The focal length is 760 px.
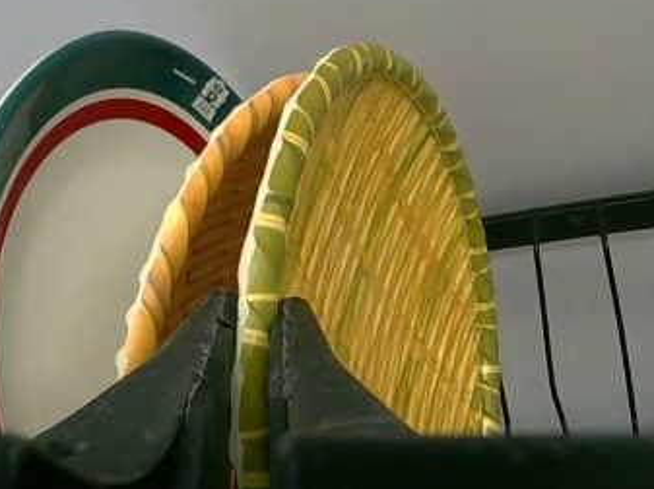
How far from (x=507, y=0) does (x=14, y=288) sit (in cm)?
17.5

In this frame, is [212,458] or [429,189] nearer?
[212,458]

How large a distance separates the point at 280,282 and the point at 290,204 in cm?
1.4

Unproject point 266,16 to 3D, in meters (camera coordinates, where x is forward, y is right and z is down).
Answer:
(0.262, -0.021, -0.079)

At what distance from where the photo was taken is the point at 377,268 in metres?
0.213

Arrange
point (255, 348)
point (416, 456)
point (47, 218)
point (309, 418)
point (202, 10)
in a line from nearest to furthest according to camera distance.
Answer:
point (416, 456)
point (309, 418)
point (255, 348)
point (47, 218)
point (202, 10)

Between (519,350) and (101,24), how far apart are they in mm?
233

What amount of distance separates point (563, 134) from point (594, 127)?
11mm

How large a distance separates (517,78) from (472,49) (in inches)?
0.78

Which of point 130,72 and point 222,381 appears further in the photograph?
point 130,72

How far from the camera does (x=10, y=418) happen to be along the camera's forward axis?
0.569ft

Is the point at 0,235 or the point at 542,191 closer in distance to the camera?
the point at 0,235

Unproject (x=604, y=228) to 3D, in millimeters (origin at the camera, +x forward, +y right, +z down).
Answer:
(295, 105, -6)

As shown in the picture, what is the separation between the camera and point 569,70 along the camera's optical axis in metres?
0.264

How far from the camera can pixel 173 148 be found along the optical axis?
25.2 centimetres

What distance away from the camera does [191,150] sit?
0.261 metres

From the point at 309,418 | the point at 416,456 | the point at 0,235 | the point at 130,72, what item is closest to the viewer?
the point at 416,456

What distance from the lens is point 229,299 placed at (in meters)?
0.137

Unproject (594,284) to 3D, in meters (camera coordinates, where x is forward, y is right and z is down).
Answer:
(0.330, 0.113, 0.017)

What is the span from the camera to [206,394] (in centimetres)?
9.4

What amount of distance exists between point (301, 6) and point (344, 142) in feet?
0.294

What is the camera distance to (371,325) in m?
0.212

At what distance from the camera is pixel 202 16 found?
26.4cm
